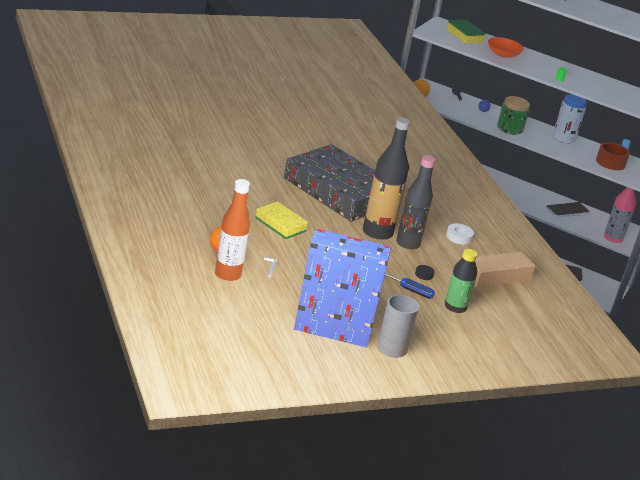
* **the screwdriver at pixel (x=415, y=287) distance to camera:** 2.83 meters
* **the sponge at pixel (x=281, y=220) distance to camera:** 2.96 meters
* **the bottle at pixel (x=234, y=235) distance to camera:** 2.70 meters
